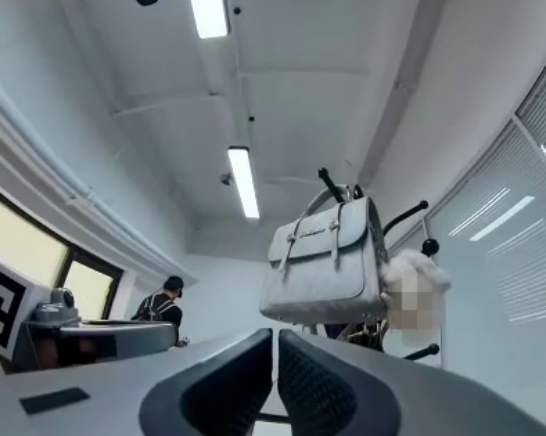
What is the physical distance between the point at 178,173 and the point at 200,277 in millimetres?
1913

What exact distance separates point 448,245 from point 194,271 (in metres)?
3.878

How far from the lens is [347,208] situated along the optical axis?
33.8 centimetres

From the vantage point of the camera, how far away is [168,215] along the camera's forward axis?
3.416 m

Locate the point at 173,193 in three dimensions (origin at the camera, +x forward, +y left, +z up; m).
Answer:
(3.466, 1.723, 0.448)

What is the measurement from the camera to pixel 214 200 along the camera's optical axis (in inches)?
147.15

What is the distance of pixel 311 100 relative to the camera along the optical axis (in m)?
2.126

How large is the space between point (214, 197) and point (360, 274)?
143.19 inches

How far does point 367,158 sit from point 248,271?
273.2 cm

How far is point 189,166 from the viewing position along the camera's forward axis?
3.045 metres

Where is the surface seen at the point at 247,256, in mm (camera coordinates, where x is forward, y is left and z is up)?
(3909, 489, -735)

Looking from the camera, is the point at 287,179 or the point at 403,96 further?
the point at 287,179

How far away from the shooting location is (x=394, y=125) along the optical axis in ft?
7.256

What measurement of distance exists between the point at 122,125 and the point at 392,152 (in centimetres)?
339.3

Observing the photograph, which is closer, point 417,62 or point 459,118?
point 459,118

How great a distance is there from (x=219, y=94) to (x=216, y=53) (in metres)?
0.416

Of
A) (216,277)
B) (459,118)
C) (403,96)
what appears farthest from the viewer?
(216,277)

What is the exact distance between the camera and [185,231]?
13.014 ft

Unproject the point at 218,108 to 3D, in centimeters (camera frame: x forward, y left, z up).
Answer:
(206.6, 57.7, 116.1)

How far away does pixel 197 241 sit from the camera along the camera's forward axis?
13.590ft

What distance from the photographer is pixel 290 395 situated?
0.254 feet

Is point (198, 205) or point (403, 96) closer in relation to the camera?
point (403, 96)

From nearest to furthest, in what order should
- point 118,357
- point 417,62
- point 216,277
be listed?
point 118,357 → point 417,62 → point 216,277
